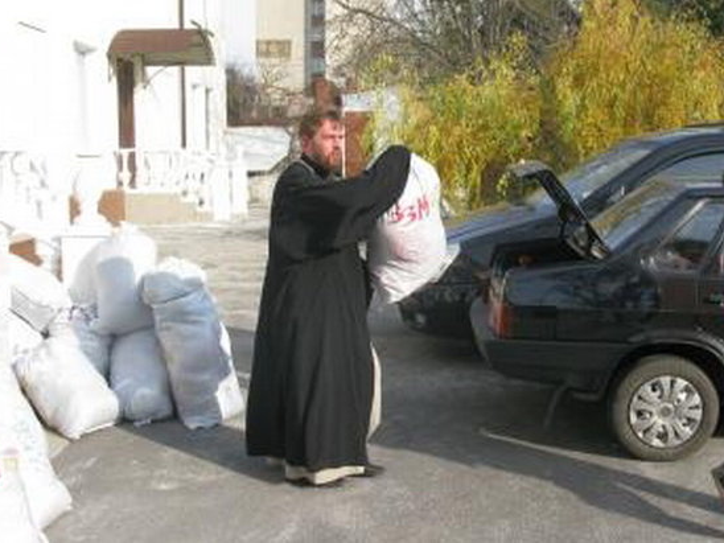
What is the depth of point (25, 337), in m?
6.633
